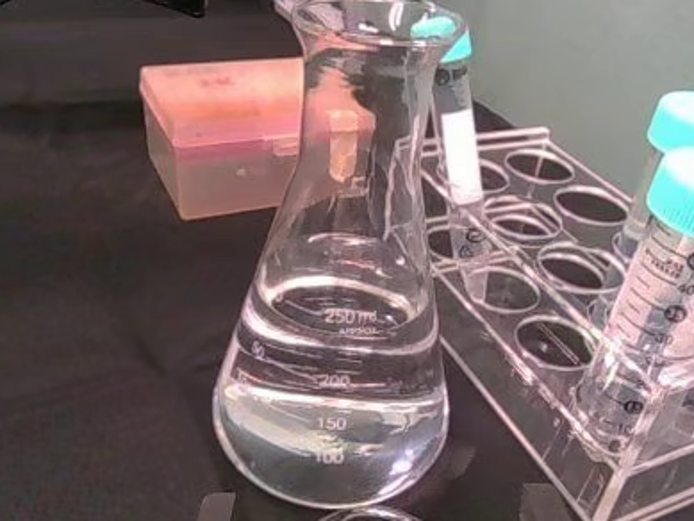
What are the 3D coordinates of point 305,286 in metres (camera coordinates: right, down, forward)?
(-0.012, 0.008, 0.207)

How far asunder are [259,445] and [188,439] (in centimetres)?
3.8

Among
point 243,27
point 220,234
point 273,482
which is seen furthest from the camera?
point 243,27

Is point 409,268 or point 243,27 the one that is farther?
point 243,27

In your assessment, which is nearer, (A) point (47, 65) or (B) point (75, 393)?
(B) point (75, 393)

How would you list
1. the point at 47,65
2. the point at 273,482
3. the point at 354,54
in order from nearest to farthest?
the point at 354,54 < the point at 273,482 < the point at 47,65

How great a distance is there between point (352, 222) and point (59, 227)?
0.691ft

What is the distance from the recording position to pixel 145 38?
0.591 metres

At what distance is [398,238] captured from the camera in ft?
0.671

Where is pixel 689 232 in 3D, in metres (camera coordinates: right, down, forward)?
(0.089, -0.007, 0.182)

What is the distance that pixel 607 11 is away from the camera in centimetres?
85.8

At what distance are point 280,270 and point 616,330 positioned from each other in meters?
0.105

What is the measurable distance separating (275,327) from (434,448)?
7.3cm

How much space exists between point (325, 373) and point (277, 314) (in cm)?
2.3

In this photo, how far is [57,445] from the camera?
24.1cm

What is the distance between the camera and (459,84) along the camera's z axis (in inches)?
10.78

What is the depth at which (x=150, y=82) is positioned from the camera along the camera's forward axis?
38.2 centimetres

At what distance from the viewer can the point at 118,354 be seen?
281mm

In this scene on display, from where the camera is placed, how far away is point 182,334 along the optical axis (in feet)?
0.962

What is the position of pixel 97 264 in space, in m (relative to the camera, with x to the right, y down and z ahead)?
(-0.117, 0.002, 0.328)

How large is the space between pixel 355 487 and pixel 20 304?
171mm

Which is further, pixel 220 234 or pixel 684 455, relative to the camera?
pixel 220 234

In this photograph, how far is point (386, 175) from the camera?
19.0 centimetres
